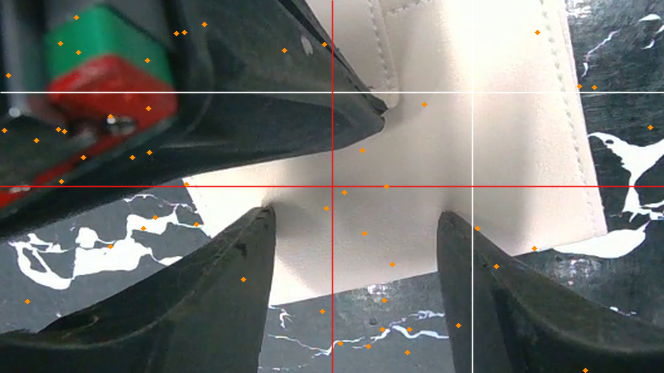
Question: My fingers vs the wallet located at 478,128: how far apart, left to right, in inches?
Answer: right by 1.2

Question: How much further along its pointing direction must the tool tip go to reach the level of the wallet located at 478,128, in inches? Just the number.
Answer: 0.4

